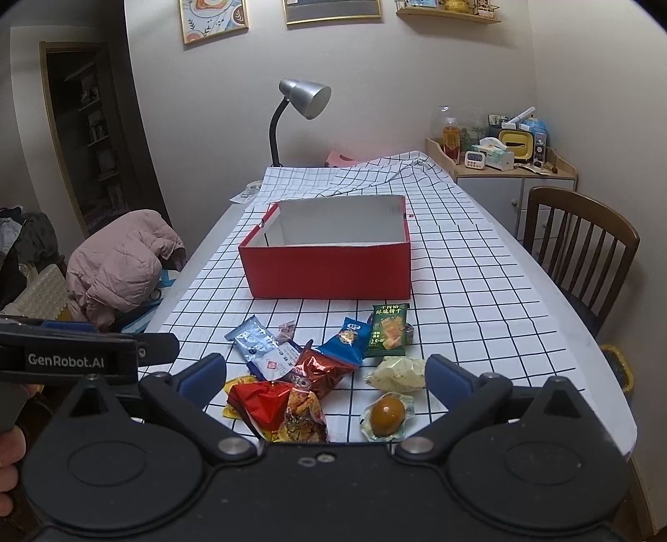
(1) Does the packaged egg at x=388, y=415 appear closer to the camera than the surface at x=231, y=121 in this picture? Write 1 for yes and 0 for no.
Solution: 1
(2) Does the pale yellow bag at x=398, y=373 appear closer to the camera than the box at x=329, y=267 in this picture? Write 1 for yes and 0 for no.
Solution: 1
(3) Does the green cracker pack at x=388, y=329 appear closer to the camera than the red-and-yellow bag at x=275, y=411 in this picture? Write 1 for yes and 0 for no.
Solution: 0
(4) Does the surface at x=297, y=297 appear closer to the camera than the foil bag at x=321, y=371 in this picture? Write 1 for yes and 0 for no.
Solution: 0
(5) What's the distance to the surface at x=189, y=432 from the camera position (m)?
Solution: 0.059 meters
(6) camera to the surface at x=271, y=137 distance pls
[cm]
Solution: 106.5 centimeters
